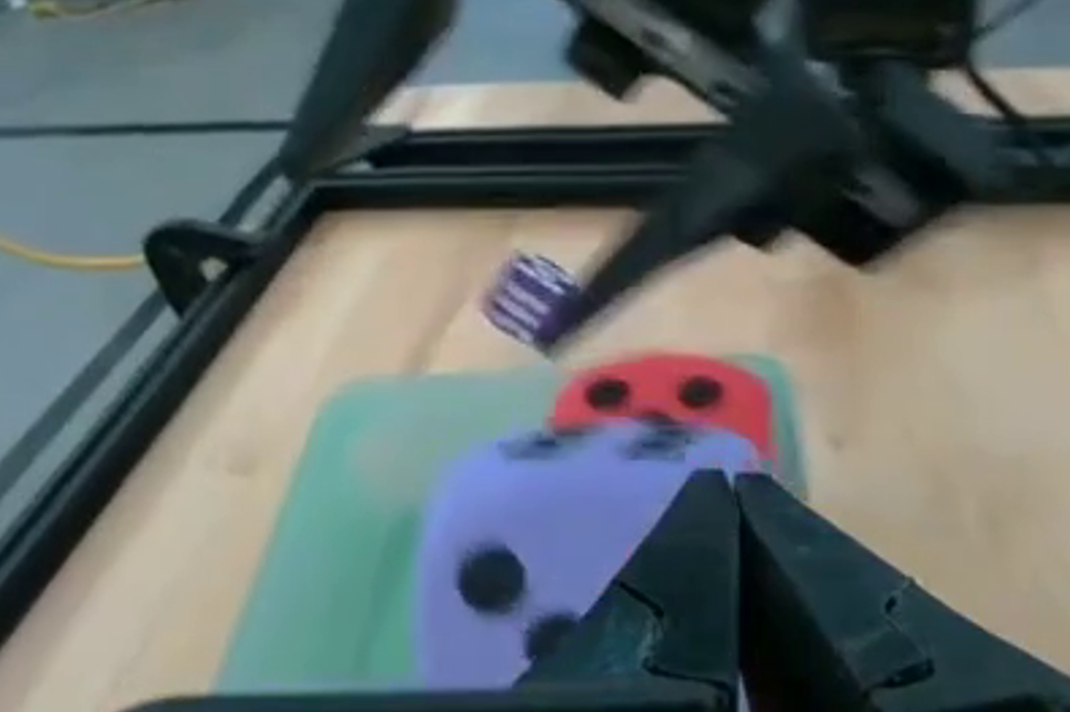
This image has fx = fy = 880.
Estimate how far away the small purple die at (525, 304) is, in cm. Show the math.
Actual size: about 1.8 cm
Edges: (509, 333), (551, 260)
Apparent size = sqrt((551 - 509)^2 + (333 - 260)^2) = 84 px
Depth = focal length * actual size / apparent size = 880 * 1.8 / 84 = 18.9 cm
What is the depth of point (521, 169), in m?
0.560
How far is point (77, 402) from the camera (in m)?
1.725
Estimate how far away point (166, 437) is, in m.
0.432
